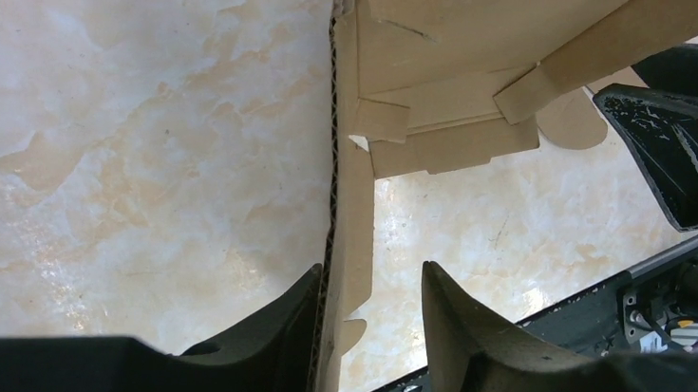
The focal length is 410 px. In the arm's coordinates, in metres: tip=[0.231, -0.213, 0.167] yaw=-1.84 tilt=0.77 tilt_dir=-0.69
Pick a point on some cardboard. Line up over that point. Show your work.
Cardboard: at (664, 16)
Spot straight below the gripper: (294, 208)
Error right in the image ≈ 0.127 m
Error up in the image ≈ 0.099 m
Image right, in the arm's axes = (cos(yaw), sin(yaw)) = (cos(-1.84), sin(-1.84)) = (-0.266, -0.964)
Image up, in the arm's axes = (-sin(yaw), cos(yaw)) = (0.964, -0.266)
Move = error right × image right + error up × image up = 0.127 × (-0.266, -0.964) + 0.099 × (0.964, -0.266) = (0.062, -0.149) m
New position = tip + move = (0.231, -0.213) + (0.062, -0.149) = (0.293, -0.362) m
Distance to move = √(0.062² + (-0.149)²) = 0.161 m
Lined up to begin with (within 0.02 m)? 0.161 ≥ 0.02, so no
